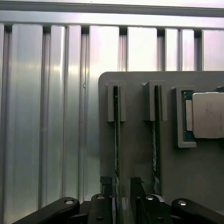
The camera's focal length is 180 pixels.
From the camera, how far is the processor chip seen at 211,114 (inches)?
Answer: approximately 6.6 inches
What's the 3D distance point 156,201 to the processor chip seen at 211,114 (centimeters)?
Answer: approximately 10.6 centimeters
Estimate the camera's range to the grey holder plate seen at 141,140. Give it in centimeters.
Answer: approximately 17.8 centimeters
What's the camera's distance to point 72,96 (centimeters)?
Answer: approximately 18.9 centimeters
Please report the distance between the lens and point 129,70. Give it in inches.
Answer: approximately 7.5 inches
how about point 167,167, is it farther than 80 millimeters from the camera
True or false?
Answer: true
